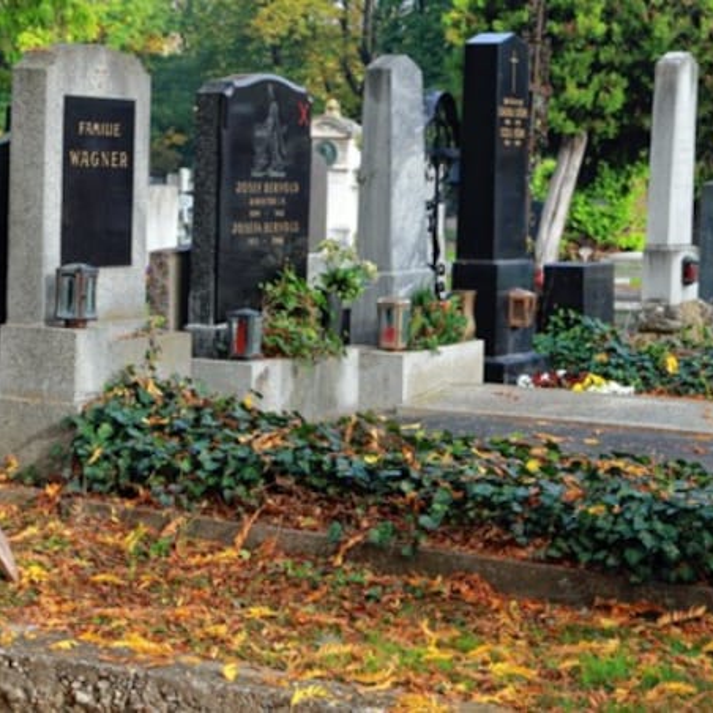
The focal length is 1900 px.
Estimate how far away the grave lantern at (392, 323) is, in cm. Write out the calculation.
Edge pixels: (394, 296), (394, 350)
True size ≈ 37.8 cm
Size in pixels = 350 - 296 = 54 px
Distance = focal length · true size / size in pixels = 1900 · 37.8 / 54 = 1330.0 cm
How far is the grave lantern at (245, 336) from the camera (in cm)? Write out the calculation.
Edge pixels: (245, 308), (245, 359)
True size ≈ 31.3 cm
Size in pixels = 359 - 308 = 51 px
Distance = focal length · true size / size in pixels = 1900 · 31.3 / 51 = 1166.1 cm
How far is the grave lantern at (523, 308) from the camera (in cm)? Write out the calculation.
Edge pixels: (521, 288), (521, 328)
True size ≈ 32.2 cm
Size in pixels = 328 - 288 = 40 px
Distance = focal length · true size / size in pixels = 1900 · 32.2 / 40 = 1529.5 cm
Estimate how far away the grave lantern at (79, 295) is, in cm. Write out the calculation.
Edge pixels: (76, 262), (76, 327)
True size ≈ 32.7 cm
Size in pixels = 327 - 262 = 65 px
Distance = focal length · true size / size in pixels = 1900 · 32.7 / 65 = 955.8 cm
